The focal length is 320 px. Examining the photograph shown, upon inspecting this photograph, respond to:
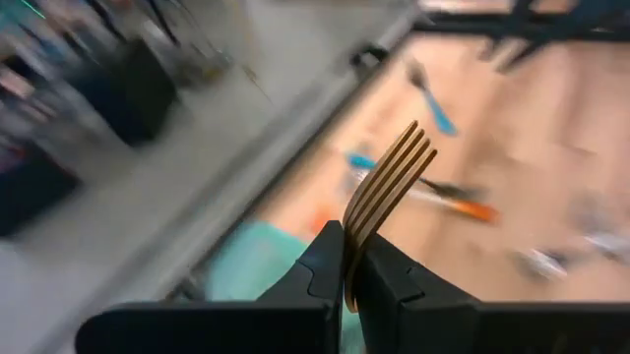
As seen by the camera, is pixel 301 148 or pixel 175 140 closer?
pixel 301 148

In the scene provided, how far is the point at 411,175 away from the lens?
92mm

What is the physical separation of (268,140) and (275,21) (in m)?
1.932

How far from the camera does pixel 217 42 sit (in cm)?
329.3

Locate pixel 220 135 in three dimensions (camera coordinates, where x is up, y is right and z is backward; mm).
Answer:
(307, -669, -2179)

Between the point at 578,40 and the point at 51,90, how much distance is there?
101.86 inches

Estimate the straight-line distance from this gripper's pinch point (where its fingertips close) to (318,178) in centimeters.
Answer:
37.9

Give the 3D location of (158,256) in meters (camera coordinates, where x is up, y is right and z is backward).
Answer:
(-0.384, -0.802, -1.601)

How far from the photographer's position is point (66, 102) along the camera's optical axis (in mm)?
2394

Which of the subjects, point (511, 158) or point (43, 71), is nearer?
point (511, 158)

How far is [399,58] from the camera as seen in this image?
0.658 m

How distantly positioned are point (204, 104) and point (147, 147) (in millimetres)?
543

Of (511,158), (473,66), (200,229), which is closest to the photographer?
(511,158)

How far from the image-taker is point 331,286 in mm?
63

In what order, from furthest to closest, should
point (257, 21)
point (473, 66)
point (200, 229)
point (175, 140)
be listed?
1. point (257, 21)
2. point (175, 140)
3. point (200, 229)
4. point (473, 66)

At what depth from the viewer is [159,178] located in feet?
6.623

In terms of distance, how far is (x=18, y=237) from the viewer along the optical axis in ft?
6.332

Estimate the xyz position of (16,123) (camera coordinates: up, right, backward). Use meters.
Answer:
(0.391, -2.080, -2.177)

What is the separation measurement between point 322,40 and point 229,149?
1.391 meters

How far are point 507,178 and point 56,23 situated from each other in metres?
2.702

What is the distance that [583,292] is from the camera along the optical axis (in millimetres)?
300

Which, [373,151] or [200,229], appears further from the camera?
[200,229]

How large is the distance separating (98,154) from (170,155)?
0.696m

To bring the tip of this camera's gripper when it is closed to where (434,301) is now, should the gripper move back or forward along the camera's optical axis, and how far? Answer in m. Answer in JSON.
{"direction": "back", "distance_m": 0.052}

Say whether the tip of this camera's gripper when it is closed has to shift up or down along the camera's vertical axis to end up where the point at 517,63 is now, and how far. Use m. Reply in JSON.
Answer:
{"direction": "up", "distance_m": 0.113}

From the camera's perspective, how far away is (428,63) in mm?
621

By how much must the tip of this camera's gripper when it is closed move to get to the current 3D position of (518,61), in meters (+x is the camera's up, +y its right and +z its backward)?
(0.115, 0.151, -0.144)
